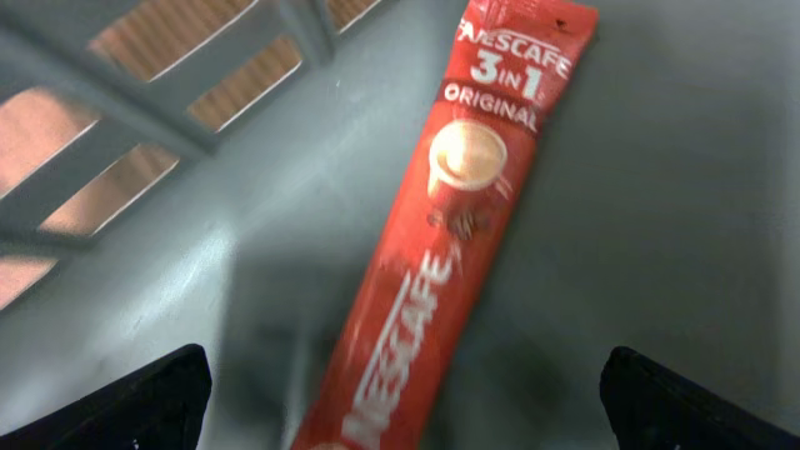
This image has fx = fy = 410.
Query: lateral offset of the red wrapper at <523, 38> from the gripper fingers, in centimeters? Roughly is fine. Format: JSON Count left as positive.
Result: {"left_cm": -3}
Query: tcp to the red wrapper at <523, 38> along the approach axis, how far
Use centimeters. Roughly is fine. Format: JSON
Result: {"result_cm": 4}
